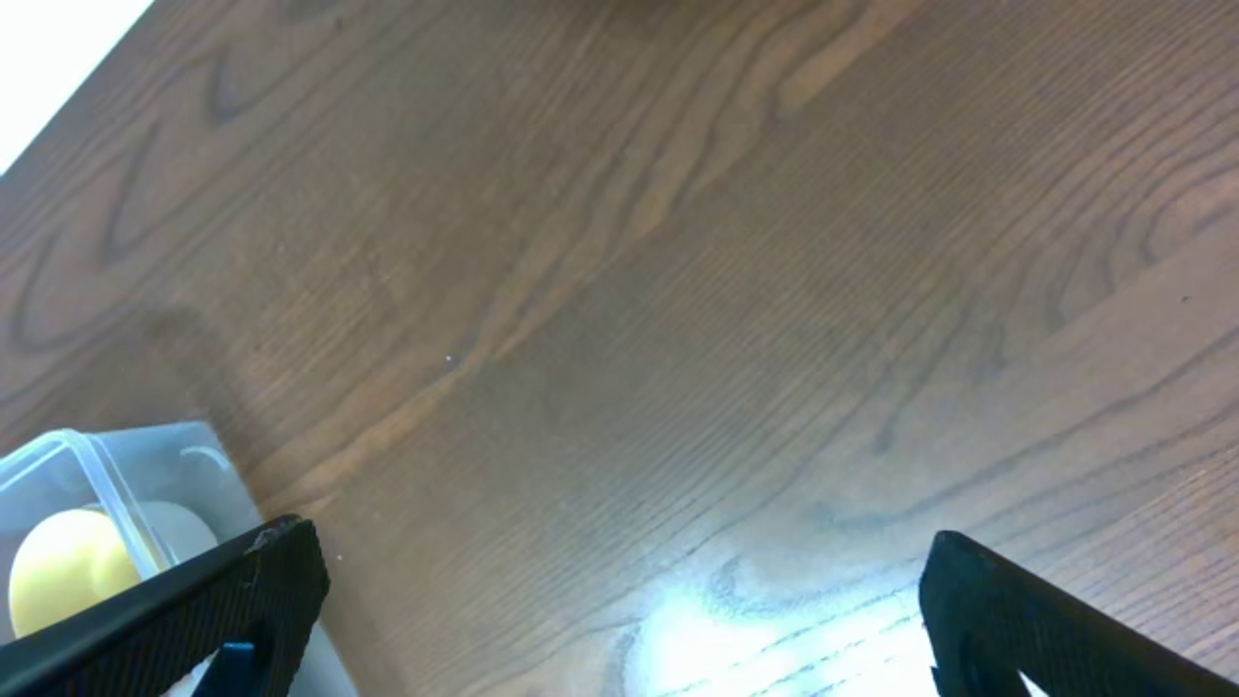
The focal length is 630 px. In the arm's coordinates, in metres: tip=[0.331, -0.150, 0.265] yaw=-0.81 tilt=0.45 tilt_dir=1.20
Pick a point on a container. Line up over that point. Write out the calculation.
Container: at (151, 473)
Going straight down, the gripper lands at: (712, 394)
Offset right in the image: about -0.340 m
Offset up in the image: about -0.053 m
Image right, in the arm's axes = (cos(yaw), sin(yaw)) = (cos(-0.81), sin(-0.81)) = (0.689, -0.724)
Image up, in the arm's axes = (-sin(yaw), cos(yaw)) = (0.724, 0.689)
Move = offset right * image right + offset up * image up = -0.340 * (0.689, -0.724) + (-0.053) * (0.724, 0.689) = (-0.273, 0.210) m
Goal = tip + move = (0.331, -0.150) + (-0.273, 0.210) = (0.058, 0.060) m
Length of the move = sqrt((-0.273)^2 + 0.210^2) = 0.344 m
Lined up already (within 0.02 m)? 0.344 >= 0.02, so no
